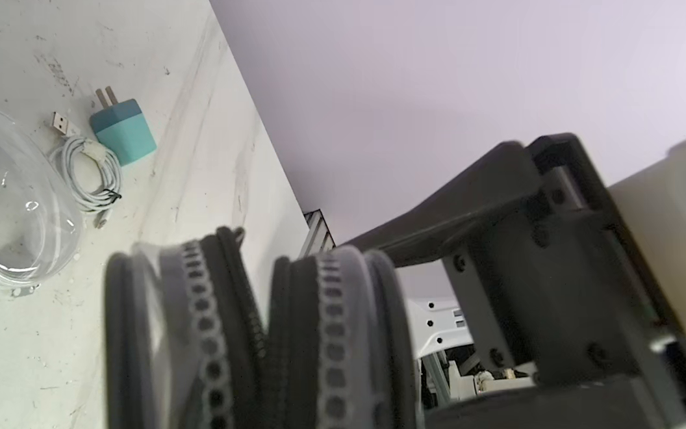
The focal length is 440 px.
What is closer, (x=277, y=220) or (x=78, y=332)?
(x=78, y=332)

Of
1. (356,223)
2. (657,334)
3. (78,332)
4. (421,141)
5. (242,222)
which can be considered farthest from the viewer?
(356,223)

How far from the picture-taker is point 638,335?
6.13 inches

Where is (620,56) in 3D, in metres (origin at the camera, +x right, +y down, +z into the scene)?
(0.363, -0.196, 0.652)

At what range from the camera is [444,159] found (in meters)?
0.743

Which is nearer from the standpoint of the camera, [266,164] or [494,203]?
[494,203]

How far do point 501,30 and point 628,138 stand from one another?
235mm

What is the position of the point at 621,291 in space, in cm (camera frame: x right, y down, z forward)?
(9.0, 2.4, 16.0)

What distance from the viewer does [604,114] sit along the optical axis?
0.686 meters

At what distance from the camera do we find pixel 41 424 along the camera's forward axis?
243mm

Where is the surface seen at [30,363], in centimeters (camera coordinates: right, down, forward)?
(-19.5, 8.7, 24.6)

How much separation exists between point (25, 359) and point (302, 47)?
57.6 cm

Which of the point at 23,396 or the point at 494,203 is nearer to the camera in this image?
the point at 494,203

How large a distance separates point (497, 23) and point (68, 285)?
619mm

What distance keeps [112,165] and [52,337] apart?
0.462ft

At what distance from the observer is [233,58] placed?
2.117ft

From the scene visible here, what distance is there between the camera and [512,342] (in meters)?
0.190

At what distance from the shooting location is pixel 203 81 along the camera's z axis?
0.541 meters

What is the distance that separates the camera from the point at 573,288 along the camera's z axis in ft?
0.538

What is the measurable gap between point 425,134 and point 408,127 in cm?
2.9

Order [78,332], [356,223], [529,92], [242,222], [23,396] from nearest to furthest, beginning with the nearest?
1. [23,396]
2. [78,332]
3. [242,222]
4. [529,92]
5. [356,223]

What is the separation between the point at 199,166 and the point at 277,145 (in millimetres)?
297

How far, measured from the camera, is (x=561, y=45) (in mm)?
654
